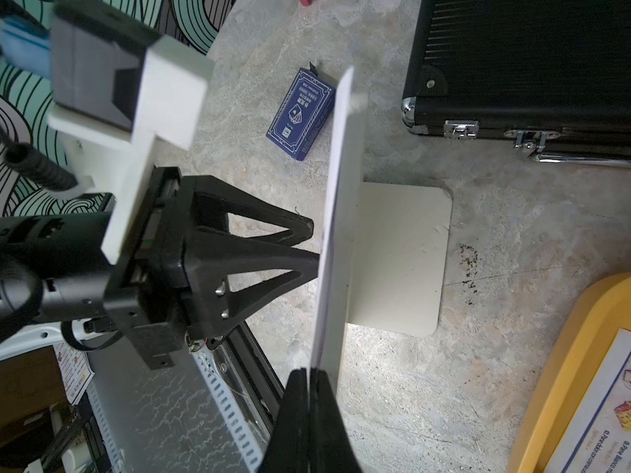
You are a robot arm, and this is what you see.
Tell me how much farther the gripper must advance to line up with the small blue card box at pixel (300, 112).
0.300 meters
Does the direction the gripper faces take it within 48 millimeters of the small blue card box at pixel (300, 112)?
Nope
